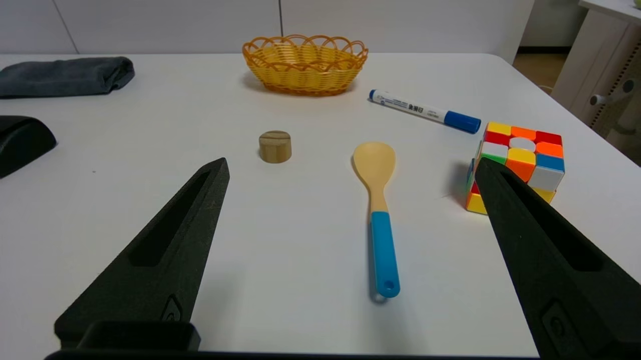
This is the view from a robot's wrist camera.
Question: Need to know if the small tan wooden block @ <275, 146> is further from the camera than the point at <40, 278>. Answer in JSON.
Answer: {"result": true}

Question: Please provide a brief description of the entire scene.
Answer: Two dark gripper fingers extend over a white table on which several small objects are spread out. A spoon with a blue handle lies between them, with a colourful puzzle cube, a marker, a small tan block and a yellow basket around it. A folded grey cloth rests at the far left of the table.

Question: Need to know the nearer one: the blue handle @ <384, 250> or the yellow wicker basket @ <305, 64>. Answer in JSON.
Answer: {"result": "blue handle"}

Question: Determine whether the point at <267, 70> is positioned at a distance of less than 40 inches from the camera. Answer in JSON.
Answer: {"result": true}

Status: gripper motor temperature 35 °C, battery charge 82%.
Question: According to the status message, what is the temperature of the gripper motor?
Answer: The gripper motor temperature is 35 °C.

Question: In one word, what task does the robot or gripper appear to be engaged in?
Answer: Grasping

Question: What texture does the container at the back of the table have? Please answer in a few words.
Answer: Woven, with a looped rim

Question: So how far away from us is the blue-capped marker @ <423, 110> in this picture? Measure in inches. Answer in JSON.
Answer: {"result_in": 15.6}

